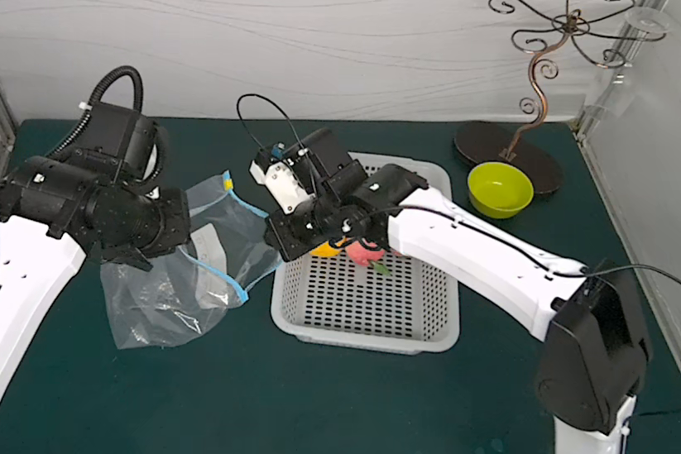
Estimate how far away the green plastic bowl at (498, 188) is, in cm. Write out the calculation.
True size ≈ 11.7 cm
Edge pixels: (475, 164), (522, 211)
Size in pixels = √((522 - 475)² + (211 - 164)²) = 66 px
Focal length ≈ 600 px
Distance from the camera = focal length × true size / size in pixels = 600 × 11.7 / 66 = 106.4 cm
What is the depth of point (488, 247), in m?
0.56
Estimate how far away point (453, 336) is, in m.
0.83
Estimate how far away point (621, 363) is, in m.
0.52
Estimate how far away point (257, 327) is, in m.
0.84
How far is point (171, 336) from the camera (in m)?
0.89
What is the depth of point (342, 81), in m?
1.19
